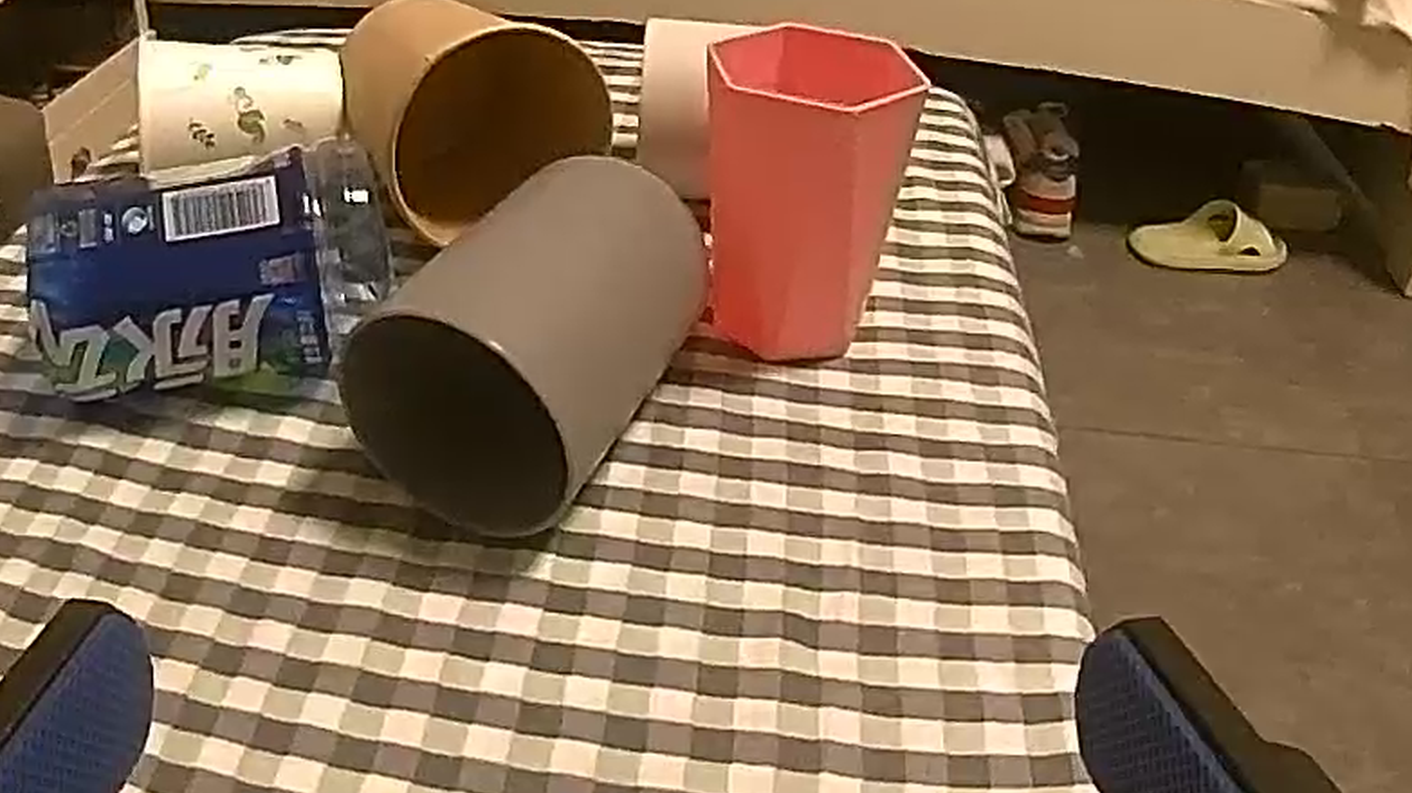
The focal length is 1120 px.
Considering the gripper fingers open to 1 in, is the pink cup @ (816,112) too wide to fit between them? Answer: yep
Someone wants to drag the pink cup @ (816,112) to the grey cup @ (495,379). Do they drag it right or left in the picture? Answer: left
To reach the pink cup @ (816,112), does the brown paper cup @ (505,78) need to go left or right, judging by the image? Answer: right
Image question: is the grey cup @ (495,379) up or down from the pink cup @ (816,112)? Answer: down
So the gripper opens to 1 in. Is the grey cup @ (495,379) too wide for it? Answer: yep
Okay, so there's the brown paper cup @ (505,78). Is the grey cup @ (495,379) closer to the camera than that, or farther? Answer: closer
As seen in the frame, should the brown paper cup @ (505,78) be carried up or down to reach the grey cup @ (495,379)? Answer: down
